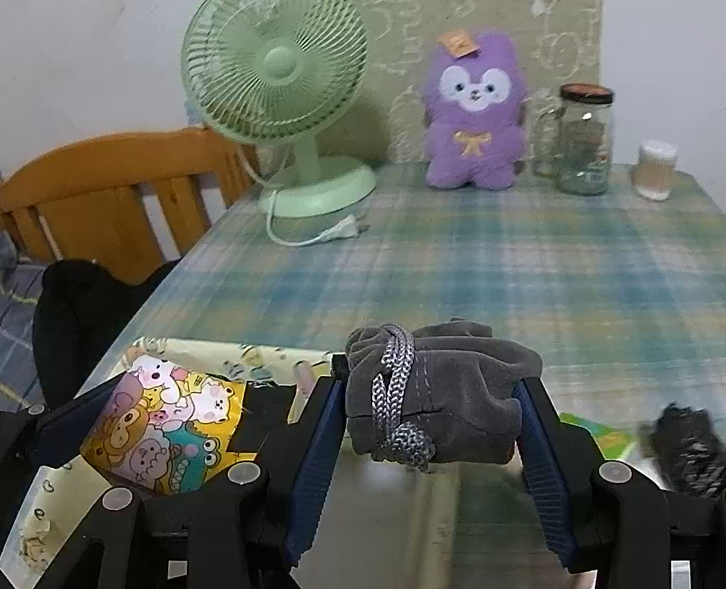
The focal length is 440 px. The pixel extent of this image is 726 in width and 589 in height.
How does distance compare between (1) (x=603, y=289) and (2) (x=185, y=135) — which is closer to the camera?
(1) (x=603, y=289)

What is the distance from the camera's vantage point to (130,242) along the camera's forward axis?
2.909 ft

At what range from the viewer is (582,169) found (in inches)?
19.50

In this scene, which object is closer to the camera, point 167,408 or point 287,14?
point 167,408

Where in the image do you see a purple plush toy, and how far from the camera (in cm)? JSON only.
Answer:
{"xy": [474, 115], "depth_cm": 51.4}

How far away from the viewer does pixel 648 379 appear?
0.278m

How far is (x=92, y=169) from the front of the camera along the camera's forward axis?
2.573 feet

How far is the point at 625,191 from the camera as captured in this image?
51.7 cm

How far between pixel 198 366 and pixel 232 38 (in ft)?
1.158

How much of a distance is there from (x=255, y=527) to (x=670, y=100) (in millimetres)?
727

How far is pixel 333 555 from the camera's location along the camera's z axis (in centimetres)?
22.1

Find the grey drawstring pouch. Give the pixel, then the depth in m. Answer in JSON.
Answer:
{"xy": [439, 399], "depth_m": 0.110}

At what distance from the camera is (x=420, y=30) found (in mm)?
545

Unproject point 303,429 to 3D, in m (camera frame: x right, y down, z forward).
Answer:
(-0.014, 0.031, 0.097)

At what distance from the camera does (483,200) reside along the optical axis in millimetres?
539

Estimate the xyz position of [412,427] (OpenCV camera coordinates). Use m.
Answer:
(0.012, 0.034, 0.110)

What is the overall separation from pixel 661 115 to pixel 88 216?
1156 mm

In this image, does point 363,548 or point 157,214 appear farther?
point 157,214

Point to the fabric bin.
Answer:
(424, 507)

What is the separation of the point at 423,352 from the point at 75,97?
97.4 centimetres
